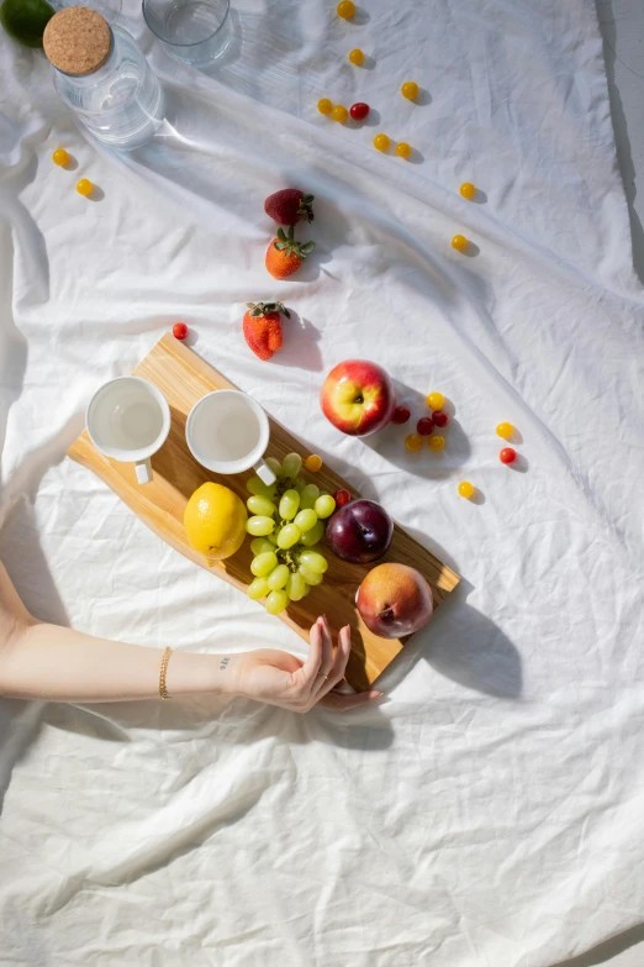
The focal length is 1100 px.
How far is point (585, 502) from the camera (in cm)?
108.2
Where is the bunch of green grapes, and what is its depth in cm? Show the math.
Position in the image: (286, 535)
Edges: (283, 610), (290, 453)
Apparent span = sqrt((290 - 283)^2 + (610 - 453)^2) = 157 px
Real span ≈ 14.5 cm
Distance from the camera = focal length * real span / apparent span = 1100 * 14.5 / 157 = 101.6 cm
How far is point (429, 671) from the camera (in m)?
1.078
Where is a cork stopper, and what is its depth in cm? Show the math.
Position in the image: (77, 41)
Edges: (66, 8), (89, 73)
Apparent span = sqrt((89 - 66)^2 + (73 - 8)^2) = 69 px
Real span ≈ 6.4 cm
Distance from the camera = focal length * real span / apparent span = 1100 * 6.4 / 69 = 102.0 cm
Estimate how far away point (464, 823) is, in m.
1.072
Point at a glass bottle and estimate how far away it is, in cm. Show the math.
Position in the image: (104, 77)
Edges: (59, 11), (146, 140)
Apparent span = sqrt((146 - 59)^2 + (140 - 11)^2) = 156 px
Real span ≈ 15.3 cm
Distance from the camera = focal length * real span / apparent span = 1100 * 15.3 / 156 = 107.9 cm
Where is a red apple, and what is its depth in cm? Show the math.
Position in the image: (358, 398)
Edges: (338, 363), (375, 431)
Apparent span = sqrt((375 - 338)^2 + (431 - 363)^2) = 77 px
Real span ≈ 7.3 cm
Distance from the camera = focal length * real span / apparent span = 1100 * 7.3 / 77 = 104.3 cm
